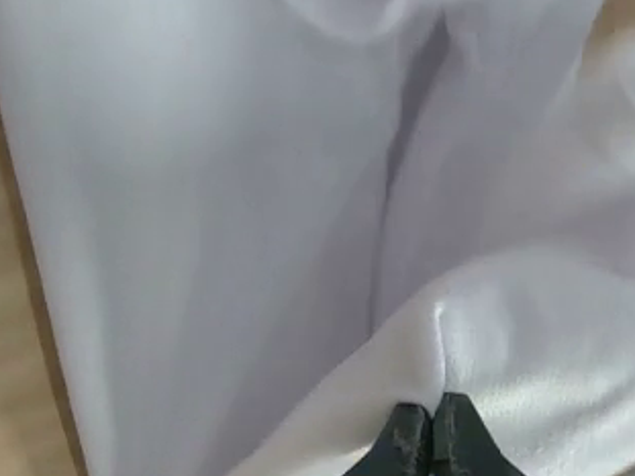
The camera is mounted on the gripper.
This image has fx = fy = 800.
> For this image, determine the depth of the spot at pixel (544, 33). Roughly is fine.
0.27 m.
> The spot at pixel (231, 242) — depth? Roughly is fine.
0.21 m.
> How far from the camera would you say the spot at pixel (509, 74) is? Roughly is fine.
0.25 m.
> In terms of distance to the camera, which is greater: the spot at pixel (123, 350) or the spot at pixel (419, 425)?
The spot at pixel (123, 350).
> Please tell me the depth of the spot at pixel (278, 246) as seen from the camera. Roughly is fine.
0.22 m.
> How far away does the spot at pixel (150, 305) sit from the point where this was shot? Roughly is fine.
0.20 m.
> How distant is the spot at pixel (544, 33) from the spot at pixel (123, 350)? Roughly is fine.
0.17 m.
